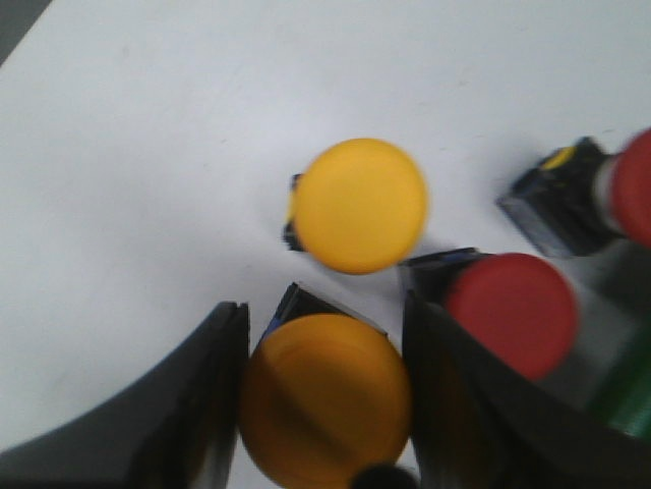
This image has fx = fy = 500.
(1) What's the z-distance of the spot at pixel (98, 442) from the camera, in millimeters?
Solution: Approx. 64 millimeters
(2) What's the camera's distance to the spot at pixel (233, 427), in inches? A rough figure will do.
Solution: Approx. 4 inches
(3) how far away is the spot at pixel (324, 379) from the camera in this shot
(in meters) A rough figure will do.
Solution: Approx. 0.11 meters
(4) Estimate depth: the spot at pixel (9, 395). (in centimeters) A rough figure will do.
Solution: Approx. 20 centimeters
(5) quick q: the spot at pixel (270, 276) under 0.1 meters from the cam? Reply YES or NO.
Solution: NO
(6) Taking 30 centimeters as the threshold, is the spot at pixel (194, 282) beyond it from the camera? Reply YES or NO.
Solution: NO
